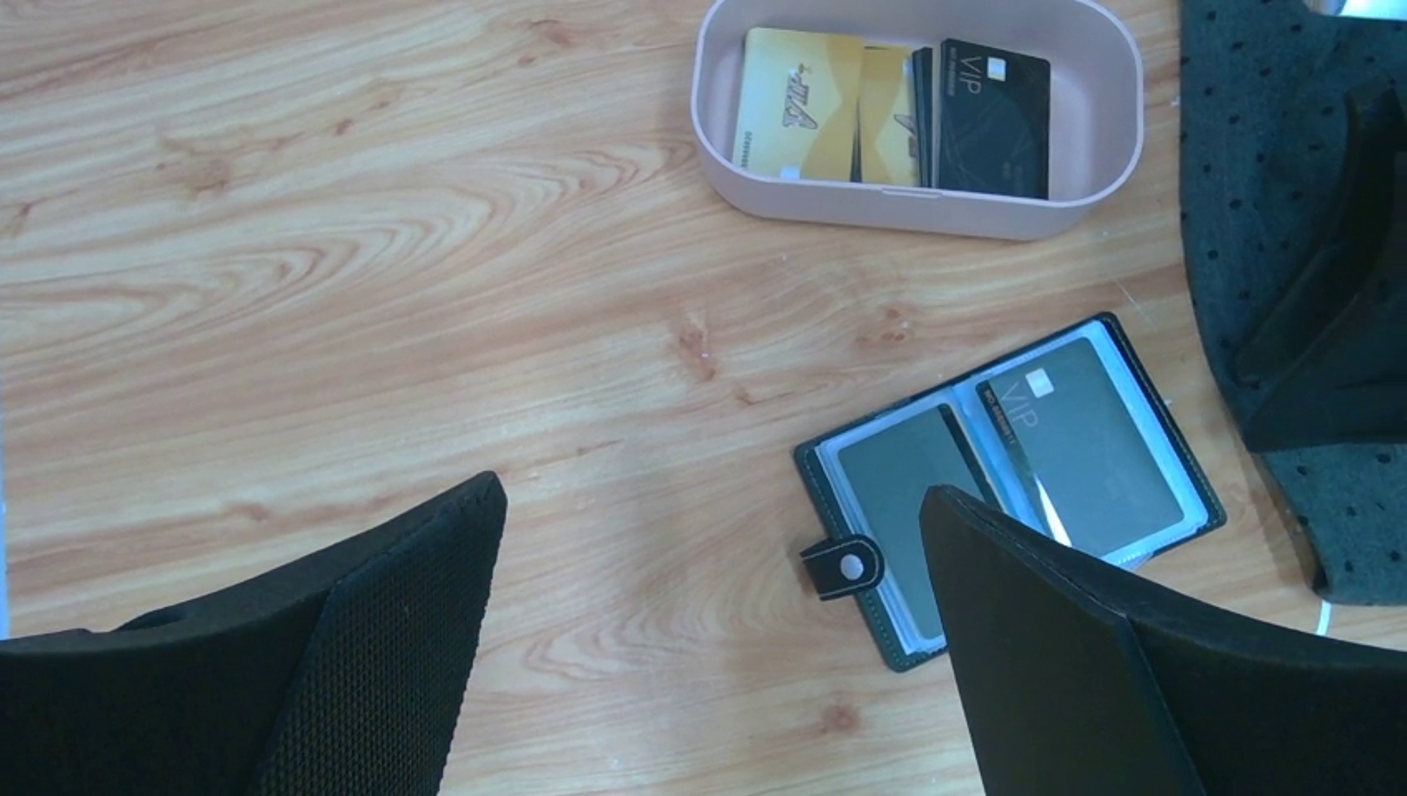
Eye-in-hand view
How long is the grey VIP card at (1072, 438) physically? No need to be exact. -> 8 centimetres.
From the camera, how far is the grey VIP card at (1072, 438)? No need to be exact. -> 30 centimetres.
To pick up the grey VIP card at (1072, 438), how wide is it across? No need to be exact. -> 5 centimetres.
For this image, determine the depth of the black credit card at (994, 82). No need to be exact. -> 33 centimetres.
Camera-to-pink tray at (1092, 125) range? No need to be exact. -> 33 centimetres.
